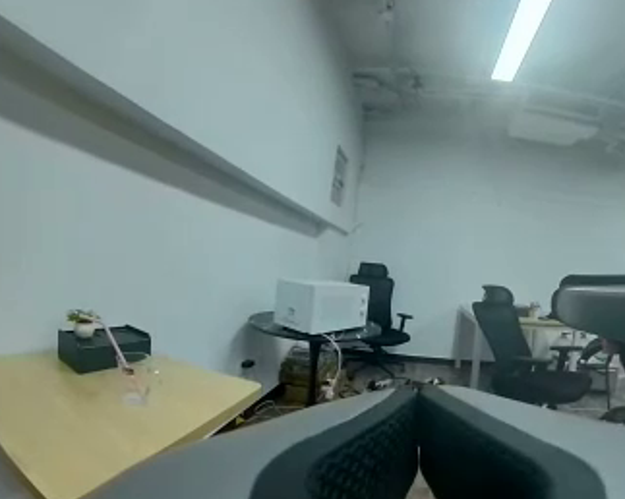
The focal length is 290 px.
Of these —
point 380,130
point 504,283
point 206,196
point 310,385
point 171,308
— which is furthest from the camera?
point 380,130

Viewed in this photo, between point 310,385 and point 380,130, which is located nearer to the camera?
point 310,385

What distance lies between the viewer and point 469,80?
94.33 inches

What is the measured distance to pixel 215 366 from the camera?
1.58 meters

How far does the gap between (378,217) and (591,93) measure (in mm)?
2713

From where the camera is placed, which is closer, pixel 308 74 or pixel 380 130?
pixel 308 74

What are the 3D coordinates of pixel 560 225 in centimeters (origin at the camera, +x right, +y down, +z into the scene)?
(280.6, -29.6, 254.3)

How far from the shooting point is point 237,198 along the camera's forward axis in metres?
1.66

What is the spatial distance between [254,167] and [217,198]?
23.9 cm

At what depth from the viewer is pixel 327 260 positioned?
121.18 inches

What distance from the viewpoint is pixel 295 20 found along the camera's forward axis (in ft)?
5.08

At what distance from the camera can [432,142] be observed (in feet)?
10.42

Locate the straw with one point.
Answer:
[113,341]

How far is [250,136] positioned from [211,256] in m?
0.61

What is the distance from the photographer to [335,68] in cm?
229.6

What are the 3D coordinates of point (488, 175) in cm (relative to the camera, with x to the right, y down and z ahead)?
(200.0, -90.2, 290.3)

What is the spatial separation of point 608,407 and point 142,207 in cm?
327.7

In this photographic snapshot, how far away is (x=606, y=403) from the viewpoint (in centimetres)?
144.6
